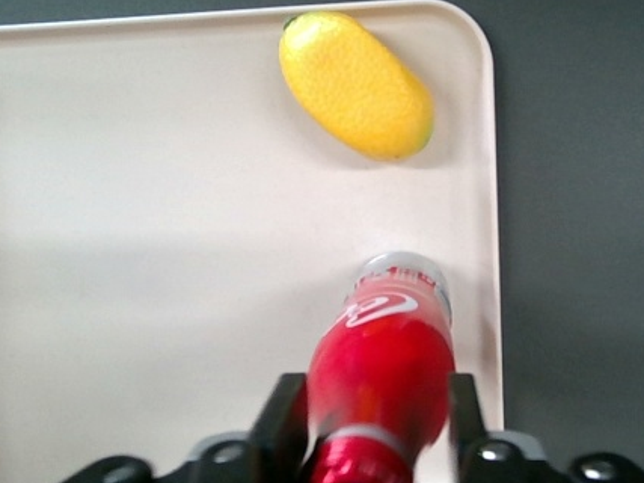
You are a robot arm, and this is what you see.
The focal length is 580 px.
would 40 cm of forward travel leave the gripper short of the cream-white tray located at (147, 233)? no
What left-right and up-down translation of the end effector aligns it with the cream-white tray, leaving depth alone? left by 13.3 cm, then up by 1.7 cm
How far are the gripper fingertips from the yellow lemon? 14.9 cm
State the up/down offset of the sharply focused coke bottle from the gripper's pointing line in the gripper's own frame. up by 0.7 cm
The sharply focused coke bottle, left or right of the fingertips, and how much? right by 0.3 cm
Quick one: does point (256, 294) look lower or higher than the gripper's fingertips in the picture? higher
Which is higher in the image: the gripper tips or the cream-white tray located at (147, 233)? the cream-white tray located at (147, 233)
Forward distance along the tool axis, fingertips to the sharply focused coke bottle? 0.6 cm
